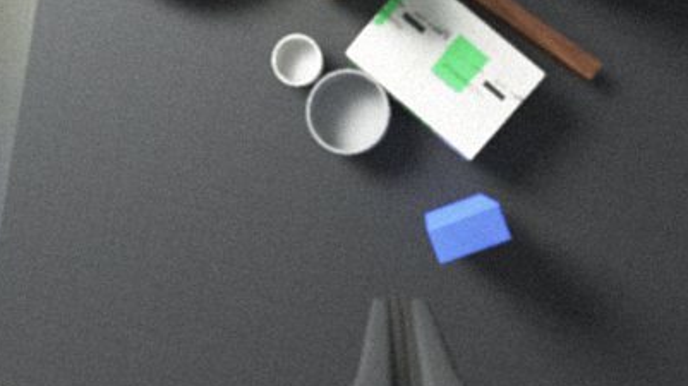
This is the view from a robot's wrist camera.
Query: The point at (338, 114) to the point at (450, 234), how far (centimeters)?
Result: 16
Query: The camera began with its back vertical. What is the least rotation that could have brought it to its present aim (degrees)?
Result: 79
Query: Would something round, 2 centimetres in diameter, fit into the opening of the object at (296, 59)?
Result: yes
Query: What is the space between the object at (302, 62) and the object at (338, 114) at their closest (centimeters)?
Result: 1
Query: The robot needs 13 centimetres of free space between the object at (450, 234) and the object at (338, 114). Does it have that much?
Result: no
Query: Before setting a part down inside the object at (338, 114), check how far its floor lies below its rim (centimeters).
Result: 2
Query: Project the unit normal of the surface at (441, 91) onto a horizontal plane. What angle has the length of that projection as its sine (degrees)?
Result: 0
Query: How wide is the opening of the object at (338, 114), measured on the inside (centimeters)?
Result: 7
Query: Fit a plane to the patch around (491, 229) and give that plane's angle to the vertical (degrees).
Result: 90
